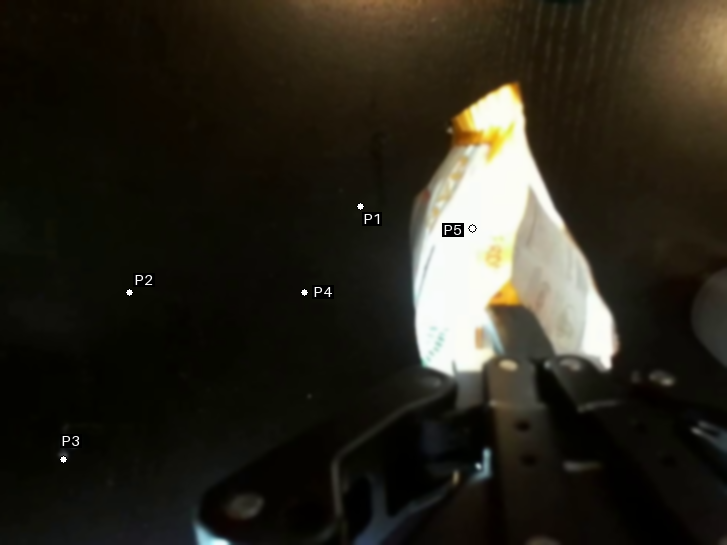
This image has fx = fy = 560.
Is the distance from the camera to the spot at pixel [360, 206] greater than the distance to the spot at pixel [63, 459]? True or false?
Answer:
false
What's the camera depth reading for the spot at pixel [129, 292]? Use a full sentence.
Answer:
The range from the camera to the spot at pixel [129, 292] is 35.7 centimeters.
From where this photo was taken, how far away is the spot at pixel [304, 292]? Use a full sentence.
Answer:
Looking through the camera, the spot at pixel [304, 292] is about 34.7 centimeters away.
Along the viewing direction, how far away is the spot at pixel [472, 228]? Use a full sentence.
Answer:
The z-distance from the camera to the spot at pixel [472, 228] is 16.8 centimeters.
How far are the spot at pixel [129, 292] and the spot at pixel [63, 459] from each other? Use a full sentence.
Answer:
The direct distance between the spot at pixel [129, 292] and the spot at pixel [63, 459] works out to 12.9 centimeters.
